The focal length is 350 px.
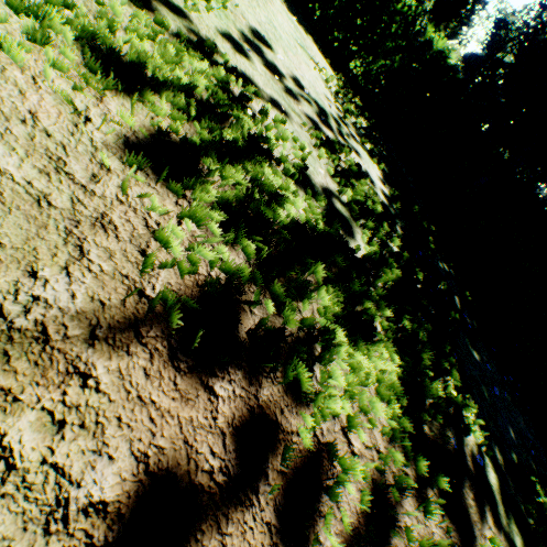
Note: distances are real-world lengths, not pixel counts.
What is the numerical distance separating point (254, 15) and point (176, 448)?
537cm

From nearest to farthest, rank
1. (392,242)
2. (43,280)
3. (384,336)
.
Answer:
(43,280) < (384,336) < (392,242)

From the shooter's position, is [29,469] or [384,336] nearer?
[29,469]

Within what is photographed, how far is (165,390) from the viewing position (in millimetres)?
1302

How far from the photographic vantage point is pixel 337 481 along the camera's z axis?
5.89 feet

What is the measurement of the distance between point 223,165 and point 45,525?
1.83 m

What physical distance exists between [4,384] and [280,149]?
2678 mm

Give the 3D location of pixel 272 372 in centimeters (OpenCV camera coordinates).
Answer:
(-1, 46, 170)

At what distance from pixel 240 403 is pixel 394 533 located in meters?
1.13

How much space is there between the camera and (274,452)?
159 cm

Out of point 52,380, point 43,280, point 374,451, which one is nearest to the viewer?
point 52,380

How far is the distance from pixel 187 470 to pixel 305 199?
7.11ft

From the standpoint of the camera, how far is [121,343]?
1240 mm

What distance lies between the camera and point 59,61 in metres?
1.50

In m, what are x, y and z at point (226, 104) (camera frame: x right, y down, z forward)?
(-0.35, -1.26, 2.51)

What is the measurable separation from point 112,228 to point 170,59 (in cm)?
159

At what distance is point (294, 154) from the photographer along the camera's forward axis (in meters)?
3.13

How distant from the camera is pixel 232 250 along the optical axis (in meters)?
1.94

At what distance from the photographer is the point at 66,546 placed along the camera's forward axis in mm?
901

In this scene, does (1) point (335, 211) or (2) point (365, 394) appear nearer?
(2) point (365, 394)

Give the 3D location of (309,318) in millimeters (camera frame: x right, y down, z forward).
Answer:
(205, 254, 2068)

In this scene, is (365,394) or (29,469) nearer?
(29,469)

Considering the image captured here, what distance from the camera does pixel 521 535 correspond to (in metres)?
3.20
